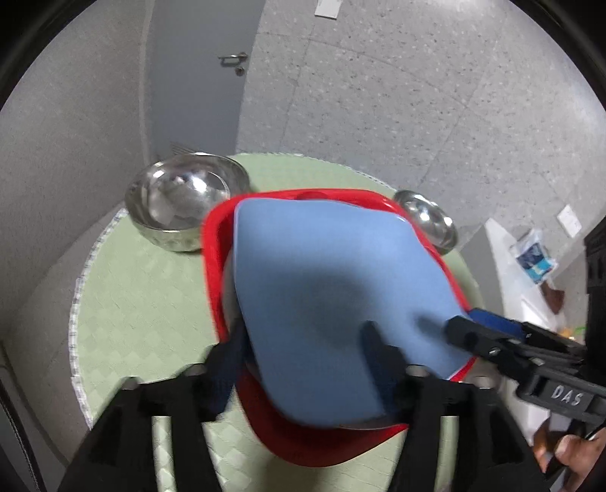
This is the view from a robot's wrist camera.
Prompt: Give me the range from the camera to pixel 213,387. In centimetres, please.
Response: 6.5 cm.

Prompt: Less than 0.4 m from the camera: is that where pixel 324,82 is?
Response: No.

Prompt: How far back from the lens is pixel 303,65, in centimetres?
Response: 53.3 cm.

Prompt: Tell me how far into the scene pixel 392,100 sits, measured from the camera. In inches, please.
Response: 19.8 in.

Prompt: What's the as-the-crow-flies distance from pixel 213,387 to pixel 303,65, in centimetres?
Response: 78.2 cm.

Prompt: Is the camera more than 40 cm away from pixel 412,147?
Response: Yes.

